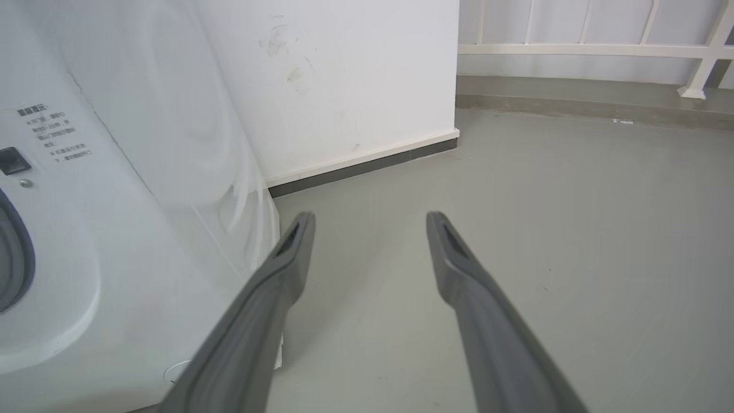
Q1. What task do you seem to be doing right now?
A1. No clear task is visible, as the gripper is open and empty above a bare stretch of floor, perhaps while moving into position.

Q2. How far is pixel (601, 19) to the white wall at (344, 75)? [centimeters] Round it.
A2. Approx. 112 centimeters.

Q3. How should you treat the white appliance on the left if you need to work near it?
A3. Move slowly beside it and avoid knocking or scraping its glossy casing with the gripper.

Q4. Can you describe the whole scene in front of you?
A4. Two grey gripper fingers are open over a smooth grey floor. A glossy white appliance with printed text and a round, dark-rimmed part stands on the left, next to a scuffed white wall with a dark strip along its base. A white railing runs along a low ledge at the back right.

